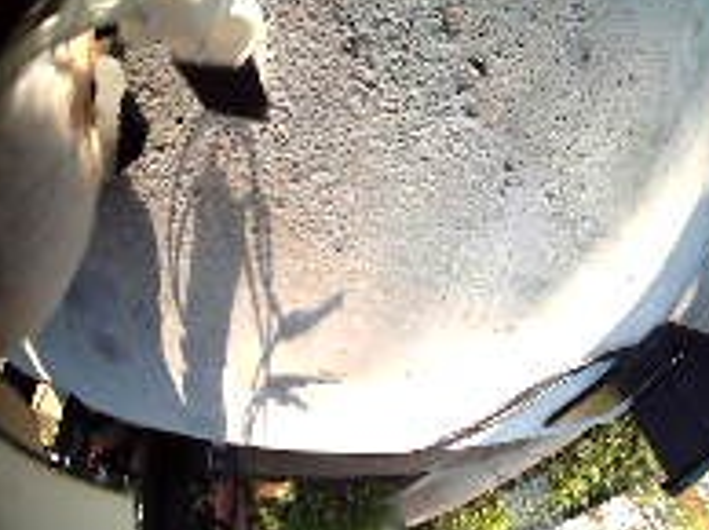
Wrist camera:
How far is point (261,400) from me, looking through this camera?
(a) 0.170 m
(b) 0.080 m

a

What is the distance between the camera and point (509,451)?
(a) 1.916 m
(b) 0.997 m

a

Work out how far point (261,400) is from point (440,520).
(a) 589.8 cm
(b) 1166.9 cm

a

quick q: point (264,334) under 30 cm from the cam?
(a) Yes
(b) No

a

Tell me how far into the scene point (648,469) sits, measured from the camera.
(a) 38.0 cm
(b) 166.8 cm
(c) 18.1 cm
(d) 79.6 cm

b

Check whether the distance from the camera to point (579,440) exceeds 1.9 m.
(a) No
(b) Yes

b

